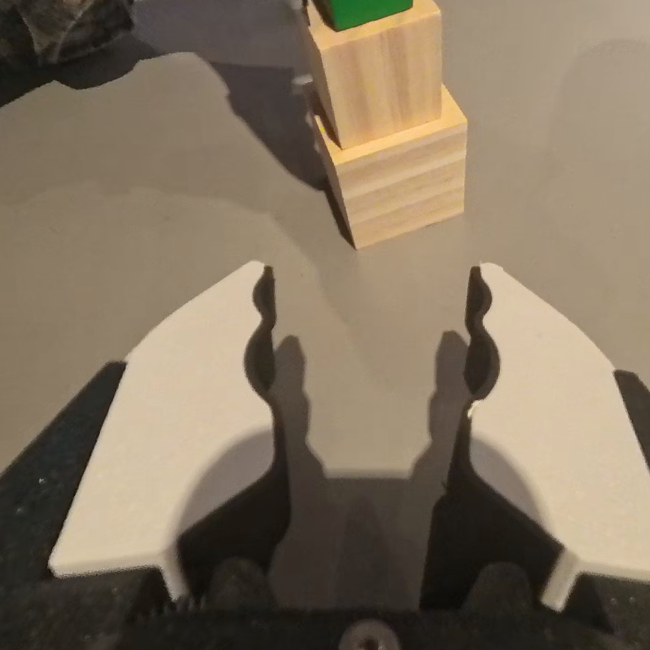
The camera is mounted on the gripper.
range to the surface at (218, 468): 75 millimetres.
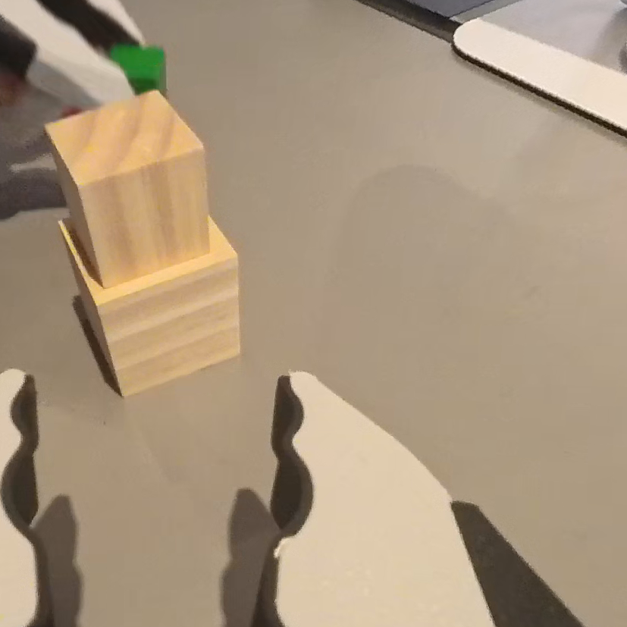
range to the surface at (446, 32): 448 millimetres.
